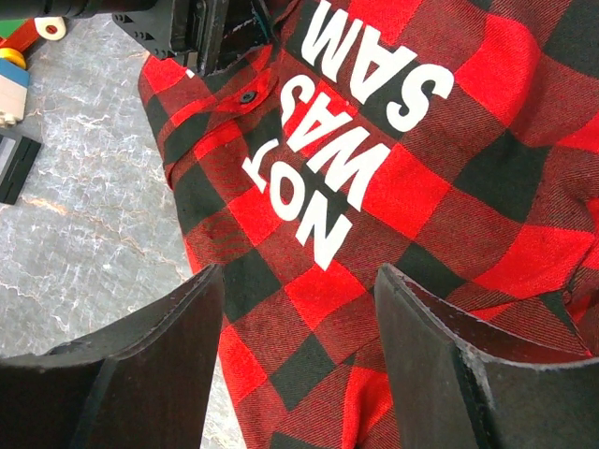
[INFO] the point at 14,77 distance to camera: 16.9 in
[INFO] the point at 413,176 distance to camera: 7.6 in
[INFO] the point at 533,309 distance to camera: 6.3 in
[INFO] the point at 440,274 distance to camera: 7.7 in
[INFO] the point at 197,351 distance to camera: 4.3 in
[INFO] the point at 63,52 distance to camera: 17.0 in
